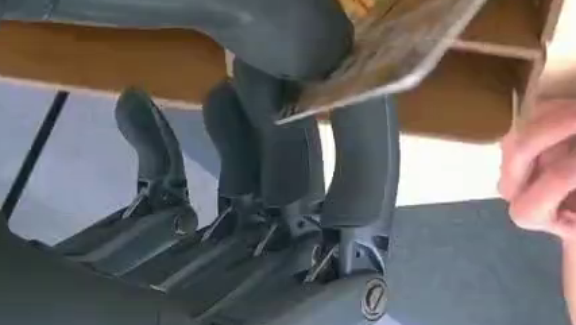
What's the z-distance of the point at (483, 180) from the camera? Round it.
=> 46cm
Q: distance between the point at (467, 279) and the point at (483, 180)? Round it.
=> 236cm
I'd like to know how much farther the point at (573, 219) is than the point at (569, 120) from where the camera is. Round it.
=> 6cm
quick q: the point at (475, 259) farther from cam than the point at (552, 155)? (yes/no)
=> yes
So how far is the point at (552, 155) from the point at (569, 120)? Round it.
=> 3cm
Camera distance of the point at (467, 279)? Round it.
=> 265cm
